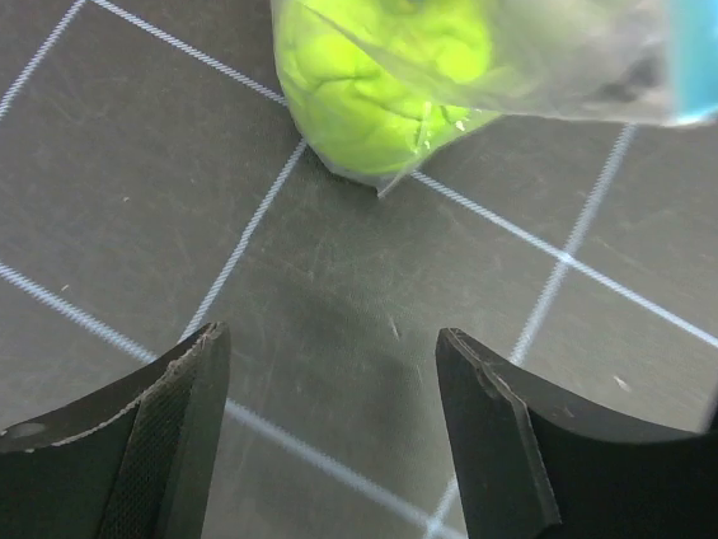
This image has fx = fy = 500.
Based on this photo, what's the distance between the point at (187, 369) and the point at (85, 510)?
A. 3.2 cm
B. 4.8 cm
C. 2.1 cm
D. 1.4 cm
B

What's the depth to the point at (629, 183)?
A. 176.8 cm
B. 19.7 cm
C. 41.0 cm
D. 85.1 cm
B

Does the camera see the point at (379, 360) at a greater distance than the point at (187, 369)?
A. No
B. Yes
B

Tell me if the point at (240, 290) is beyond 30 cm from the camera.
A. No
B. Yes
A

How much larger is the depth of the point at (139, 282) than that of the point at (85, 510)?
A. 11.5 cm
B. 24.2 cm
A

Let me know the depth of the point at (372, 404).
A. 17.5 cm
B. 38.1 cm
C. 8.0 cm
A

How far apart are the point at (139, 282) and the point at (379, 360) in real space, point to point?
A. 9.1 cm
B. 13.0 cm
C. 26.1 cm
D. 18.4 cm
A

